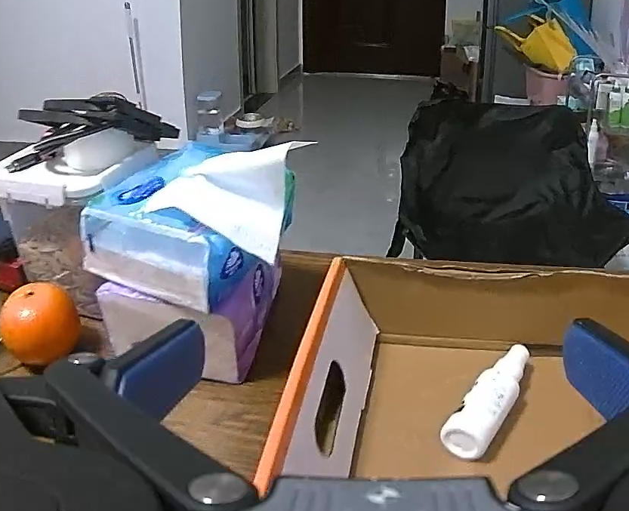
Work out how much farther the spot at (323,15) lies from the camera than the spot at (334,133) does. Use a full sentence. From the camera, the spot at (323,15) is more distant than the spot at (334,133) by 1.15 m.
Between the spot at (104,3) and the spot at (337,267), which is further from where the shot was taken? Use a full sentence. In this photo, of the spot at (337,267) and the spot at (104,3), the more distant one is the spot at (104,3).
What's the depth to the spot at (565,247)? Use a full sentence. From the lens, the spot at (565,247) is about 1.25 m away.
